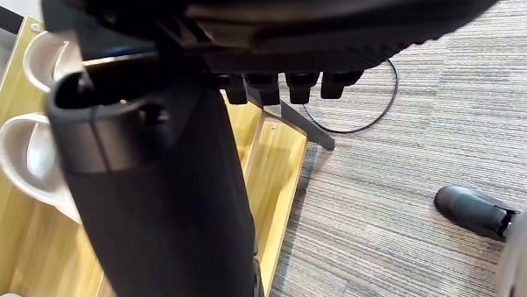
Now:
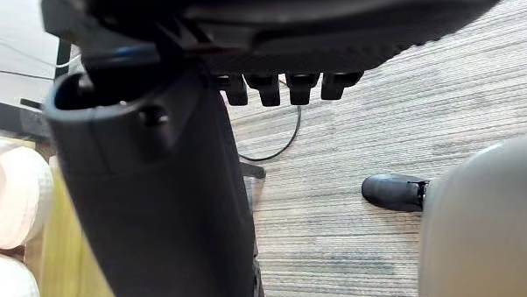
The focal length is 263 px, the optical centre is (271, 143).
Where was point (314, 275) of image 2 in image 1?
[352, 257]
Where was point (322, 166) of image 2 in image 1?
[399, 158]
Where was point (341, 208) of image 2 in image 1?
[405, 206]
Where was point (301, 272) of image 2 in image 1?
[340, 249]
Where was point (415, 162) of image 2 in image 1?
[509, 188]
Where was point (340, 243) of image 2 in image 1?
[391, 238]
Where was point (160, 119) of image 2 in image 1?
on the gripper
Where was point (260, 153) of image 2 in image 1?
[336, 125]
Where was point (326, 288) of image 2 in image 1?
[360, 273]
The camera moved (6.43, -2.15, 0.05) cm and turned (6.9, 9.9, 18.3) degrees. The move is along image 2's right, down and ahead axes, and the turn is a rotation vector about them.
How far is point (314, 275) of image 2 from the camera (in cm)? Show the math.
In image 1: (352, 257)
Lens distortion: small
Corrected for the turn = (352, 257) rotated by (-6.9, -9.9, -18.3) degrees = (344, 264)
Parallax in x = 344 − 314 = 30 px
Pixels from centre = 344 − 271 = 73 px
Depth = (focal length × move right − pixels from centre × move ahead) ÷ parallax = (263 × 6.43 − 73 × 0.05) ÷ 30 = (1691.09 − 3.65) ÷ 30 = 1687.44 ÷ 30 = 56.2 cm
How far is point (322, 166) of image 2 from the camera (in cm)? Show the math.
In image 1: (399, 158)
Lens distortion: small
Corrected for the turn = (399, 158) rotated by (-6.9, -9.9, -18.3) degrees = (351, 156)
Parallax in x = 351 − 322 = 29 px
Pixels from centre = 351 − 271 = 80 px
Depth = (focal length × move right − pixels from centre × move ahead) ÷ parallax = (263 × 6.43 − 80 × 0.05) ÷ 29 = (1691.09 − 4) ÷ 29 = 1687.09 ÷ 29 = 58.2 cm
